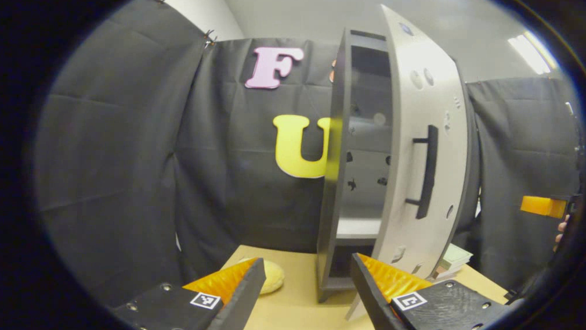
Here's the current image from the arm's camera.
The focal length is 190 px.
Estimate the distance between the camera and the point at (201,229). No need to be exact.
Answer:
The depth is 89 cm.
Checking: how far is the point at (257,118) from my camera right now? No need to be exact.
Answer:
The depth is 89 cm.
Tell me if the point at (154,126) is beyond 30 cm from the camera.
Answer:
Yes
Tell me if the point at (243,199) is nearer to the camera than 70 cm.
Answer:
No
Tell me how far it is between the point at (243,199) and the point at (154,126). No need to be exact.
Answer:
About 60 cm, straight-line.
